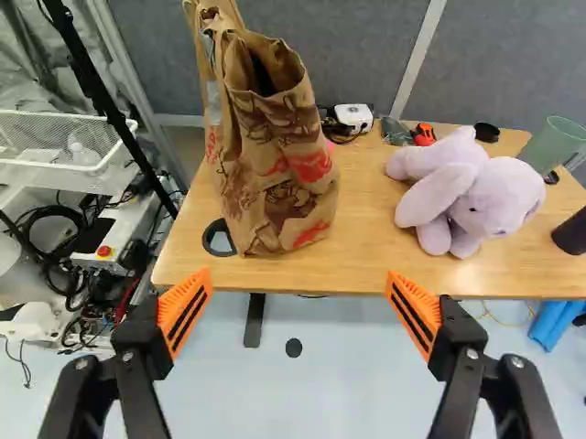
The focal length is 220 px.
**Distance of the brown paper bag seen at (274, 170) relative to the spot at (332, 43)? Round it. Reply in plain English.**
It comes to 56 cm.

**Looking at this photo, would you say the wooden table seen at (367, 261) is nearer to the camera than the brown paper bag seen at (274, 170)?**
nope

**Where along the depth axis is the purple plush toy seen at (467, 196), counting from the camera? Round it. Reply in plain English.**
34 cm from the camera.

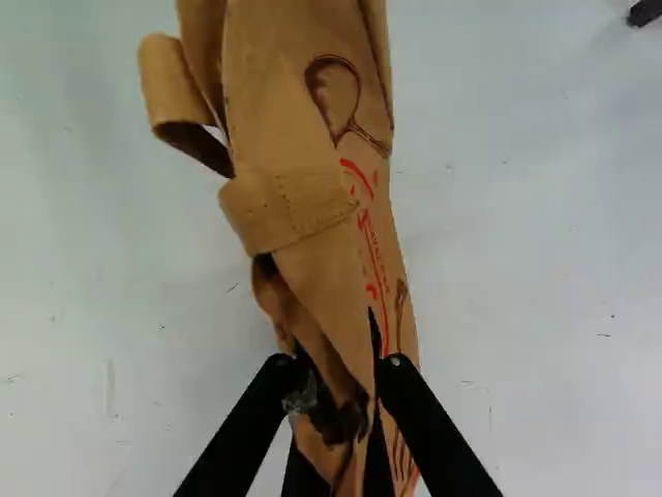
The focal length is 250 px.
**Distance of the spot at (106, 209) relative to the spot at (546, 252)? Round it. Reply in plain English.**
It comes to 66 cm.

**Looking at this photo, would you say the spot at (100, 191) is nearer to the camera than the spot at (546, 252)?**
yep

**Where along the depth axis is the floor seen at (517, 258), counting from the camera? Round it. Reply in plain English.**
41 cm from the camera.

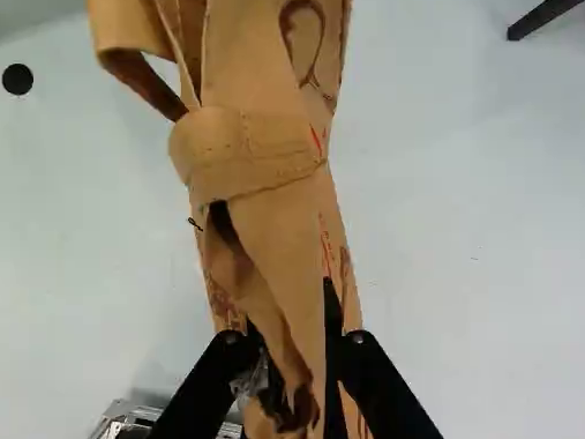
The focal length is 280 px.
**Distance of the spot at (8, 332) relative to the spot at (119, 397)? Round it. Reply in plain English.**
It comes to 32 cm.

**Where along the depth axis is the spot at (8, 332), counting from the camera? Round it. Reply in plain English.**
67 cm from the camera.

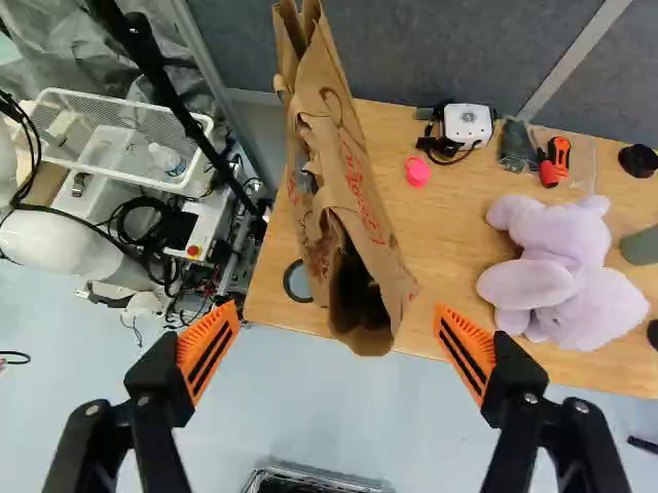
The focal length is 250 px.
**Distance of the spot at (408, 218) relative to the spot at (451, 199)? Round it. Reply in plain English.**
It comes to 11 cm.

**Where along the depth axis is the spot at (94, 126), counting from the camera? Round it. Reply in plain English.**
75 cm from the camera.

